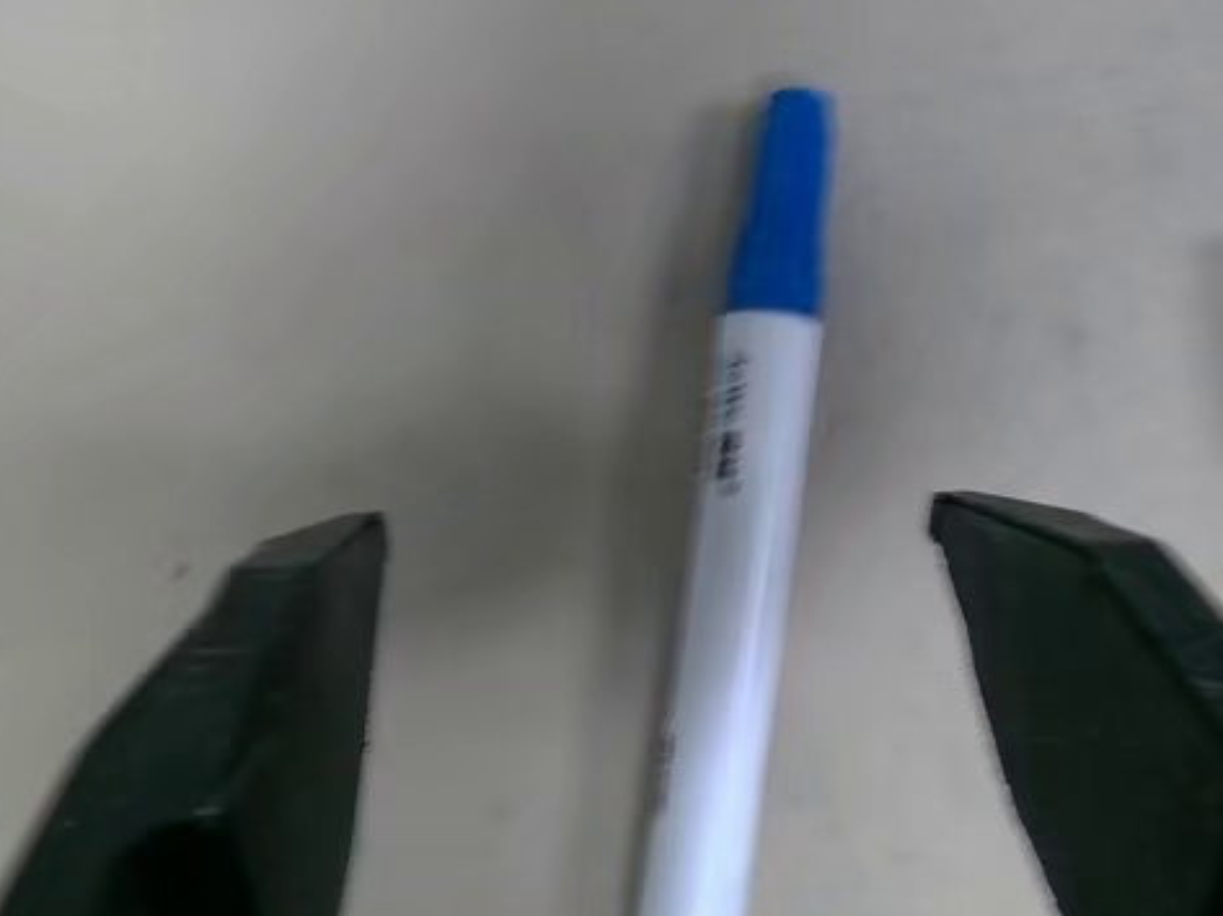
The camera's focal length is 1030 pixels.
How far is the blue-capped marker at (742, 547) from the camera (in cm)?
13.7
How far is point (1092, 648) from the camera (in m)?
0.08
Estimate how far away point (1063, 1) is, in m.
0.14
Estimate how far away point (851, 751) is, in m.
0.14
